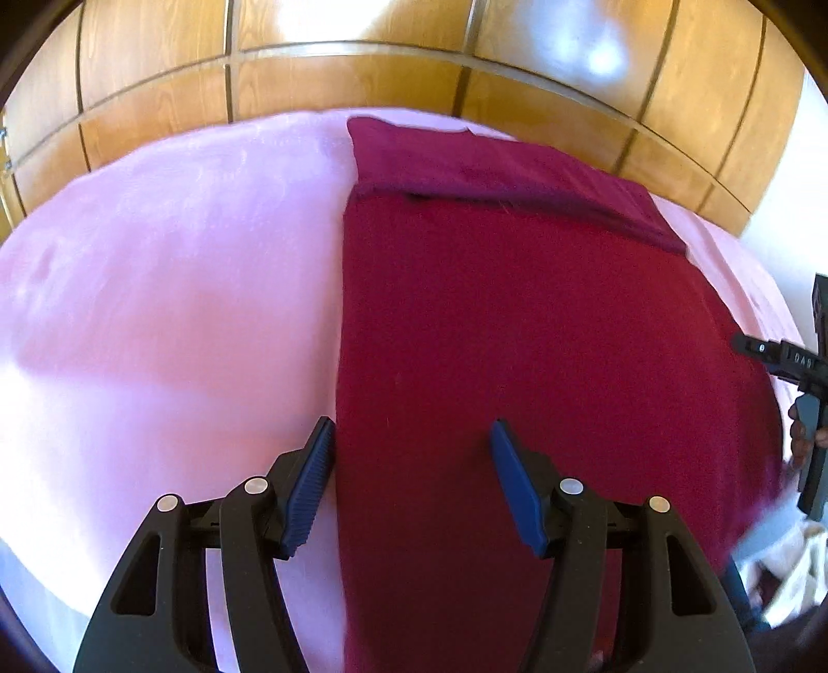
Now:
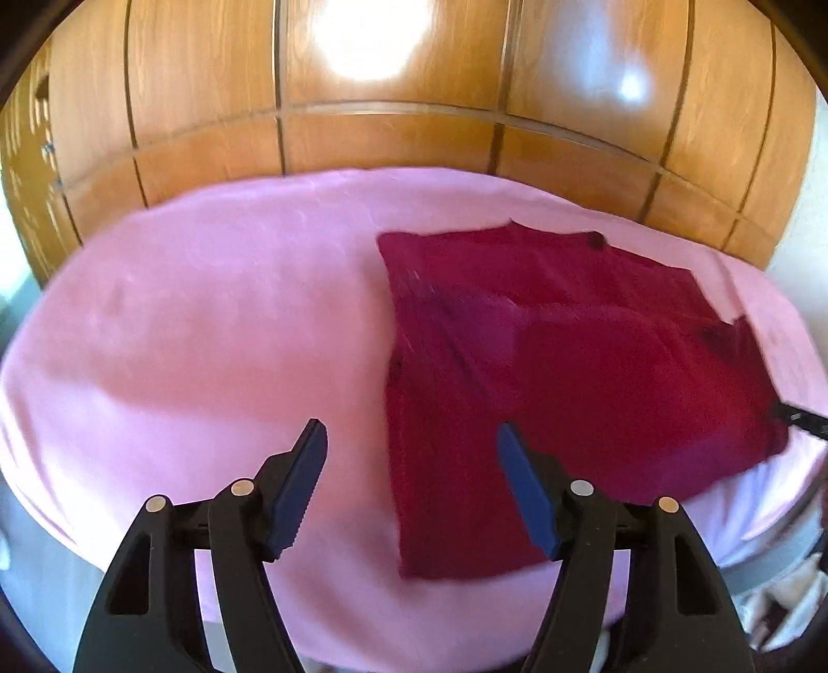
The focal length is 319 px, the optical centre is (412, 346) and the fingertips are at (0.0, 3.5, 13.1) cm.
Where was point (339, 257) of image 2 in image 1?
[279, 189]
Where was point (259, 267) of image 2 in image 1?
[190, 209]
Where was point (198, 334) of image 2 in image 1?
[113, 287]
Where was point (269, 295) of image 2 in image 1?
[196, 236]
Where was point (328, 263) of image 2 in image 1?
[267, 197]
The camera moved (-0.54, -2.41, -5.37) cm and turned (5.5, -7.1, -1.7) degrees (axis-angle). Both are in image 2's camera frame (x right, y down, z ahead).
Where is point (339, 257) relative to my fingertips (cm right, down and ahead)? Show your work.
Match in image 1: (279, 189)
Lens distortion: too large to triangulate
Estimated depth ≈ 31.0 cm
Right of the camera ≈ -7.5 cm
Down from the camera ≈ -9.1 cm
From the fingertips = (right, down, depth) - fingertips = (-7.5, -9.1, 31.0) - (0.0, 3.5, 13.1) = (-7.5, -12.6, 17.9) cm
Would closing now pinch that exact spot? no
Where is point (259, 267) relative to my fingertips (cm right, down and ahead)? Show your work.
Match in image 1: (190, 209)
Lens distortion: too large to triangulate
Estimated depth ≈ 29.5 cm
Right of the camera ≈ -15.8 cm
Down from the camera ≈ -8.1 cm
From the fingertips = (right, down, depth) - fingertips = (-15.8, -8.1, 29.5) - (0.0, 3.5, 13.1) = (-15.8, -11.6, 16.4) cm
Would closing now pinch that exact spot? no
